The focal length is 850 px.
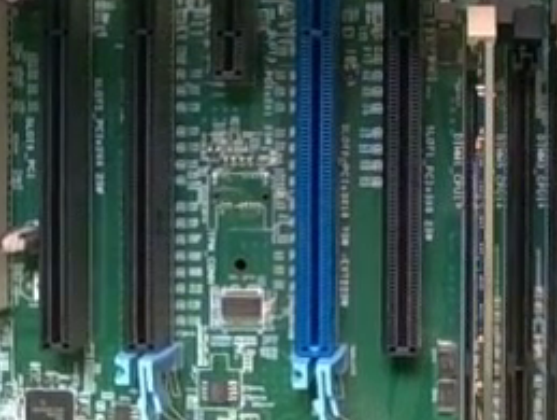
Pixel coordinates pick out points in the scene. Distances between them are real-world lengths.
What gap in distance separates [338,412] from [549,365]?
0.053 m

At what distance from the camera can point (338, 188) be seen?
0.677 feet

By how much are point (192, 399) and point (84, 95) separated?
7.9 cm

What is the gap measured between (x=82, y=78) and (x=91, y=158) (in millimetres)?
19

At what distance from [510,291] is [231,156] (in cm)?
7.6

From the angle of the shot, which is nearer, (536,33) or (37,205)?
(536,33)

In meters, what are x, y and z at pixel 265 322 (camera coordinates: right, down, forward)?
(-0.003, 0.027, 0.213)

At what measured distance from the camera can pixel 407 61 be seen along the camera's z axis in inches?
7.74

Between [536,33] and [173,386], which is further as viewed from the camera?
[173,386]

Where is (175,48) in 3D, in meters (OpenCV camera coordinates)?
(-0.025, -0.040, 0.212)

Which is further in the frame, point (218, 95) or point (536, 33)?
point (218, 95)

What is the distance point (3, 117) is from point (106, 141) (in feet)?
0.081

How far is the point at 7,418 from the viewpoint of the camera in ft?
0.738

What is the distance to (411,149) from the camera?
0.197 metres

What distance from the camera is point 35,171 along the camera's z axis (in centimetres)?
21.9

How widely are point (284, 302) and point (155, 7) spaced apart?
7.7 cm

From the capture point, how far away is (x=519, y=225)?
7.82 inches

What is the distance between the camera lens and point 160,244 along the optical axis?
212mm

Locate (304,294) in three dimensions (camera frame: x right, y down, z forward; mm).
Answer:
(7, 20, 202)

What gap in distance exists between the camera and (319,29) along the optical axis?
19.7 centimetres

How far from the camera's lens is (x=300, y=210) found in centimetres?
20.2
